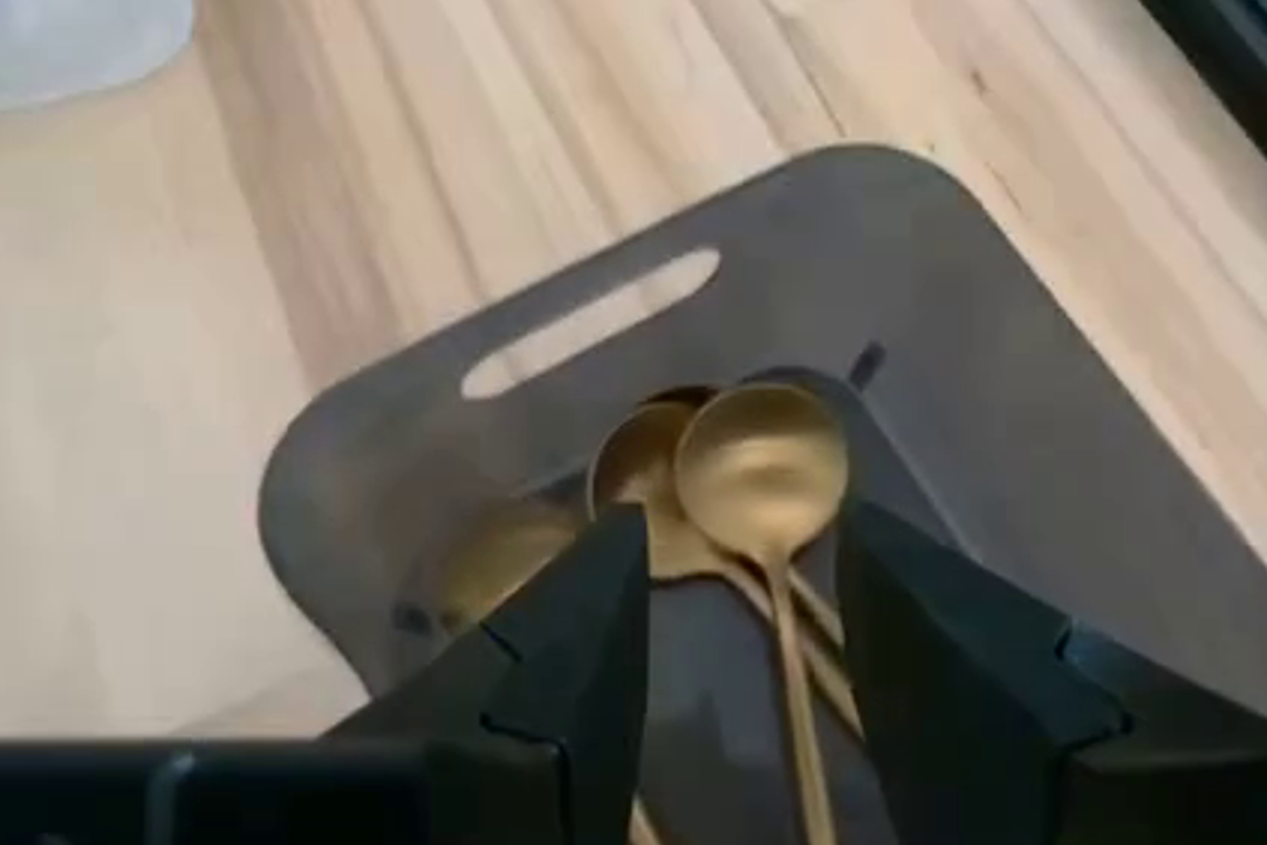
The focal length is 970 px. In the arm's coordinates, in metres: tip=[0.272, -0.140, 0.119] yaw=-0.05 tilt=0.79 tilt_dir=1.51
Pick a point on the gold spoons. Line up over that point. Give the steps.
Gold spoons: pixel (759, 462)
Where the gripper would land: (698, 681)
Error right in the picture ≈ 0.014 m
Error up in the picture ≈ 0.048 m
Picture right, in the arm's axes = (cos(yaw), sin(yaw)) = (cos(-0.05), sin(-0.05)) = (0.999, -0.050)
Picture up, in the arm's axes = (-sin(yaw), cos(yaw)) = (0.050, 0.999)
Move = error right × picture right + error up × picture up = 0.014 × (0.999, -0.050) + 0.048 × (0.050, 0.999) = (0.016, 0.047) m
Target = tip + move = (0.272, -0.140) + (0.016, 0.047) = (0.288, -0.093) m
Distance to move = √(0.016² + 0.047²) = 0.050 m
Lined up already (within 0.02 m)? 0.050 ≥ 0.02, so no
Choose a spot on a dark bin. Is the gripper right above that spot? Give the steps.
Dark bin: pixel (1121, 516)
Where the gripper would land: (698, 681)
Error right in the picture ≈ 0.110 m
Error up in the picture ≈ 0.043 m
Picture right, in the arm's axes = (cos(yaw), sin(yaw)) = (cos(-0.05), sin(-0.05)) = (0.999, -0.050)
Picture up, in the arm's axes = (-sin(yaw), cos(yaw)) = (0.050, 0.999)
Move = error right × picture right + error up × picture up = 0.110 × (0.999, -0.050) + 0.043 × (0.050, 0.999) = (0.112, 0.037) m
Target = tip + move = (0.272, -0.140) + (0.112, 0.037) = (0.384, -0.103) m
Distance to move = √(0.112² + 0.037²) = 0.118 m
Lined up (within 0.02 m)? 0.118 ≥ 0.02, so no
